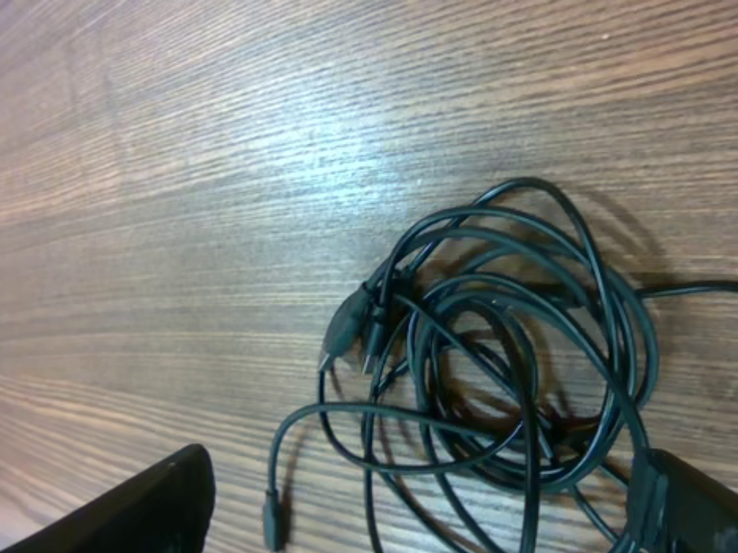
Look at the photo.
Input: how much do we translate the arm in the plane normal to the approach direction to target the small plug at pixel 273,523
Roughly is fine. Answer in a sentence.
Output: The offset is 8 cm left and 15 cm down.
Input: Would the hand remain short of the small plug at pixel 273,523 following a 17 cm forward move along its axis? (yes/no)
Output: No.
